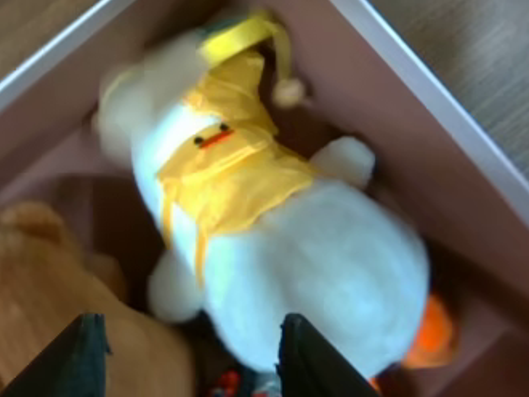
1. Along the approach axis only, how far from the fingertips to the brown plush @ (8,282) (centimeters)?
I'd say 5 centimeters.
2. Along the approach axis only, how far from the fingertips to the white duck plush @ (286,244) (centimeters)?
I'd say 6 centimeters.
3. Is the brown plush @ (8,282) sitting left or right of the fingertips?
Easy: left.
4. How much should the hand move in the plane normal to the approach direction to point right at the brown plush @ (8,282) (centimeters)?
Move the gripper 5 centimeters to the left and 3 centimeters down.
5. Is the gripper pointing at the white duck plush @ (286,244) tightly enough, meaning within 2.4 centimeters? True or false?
False.
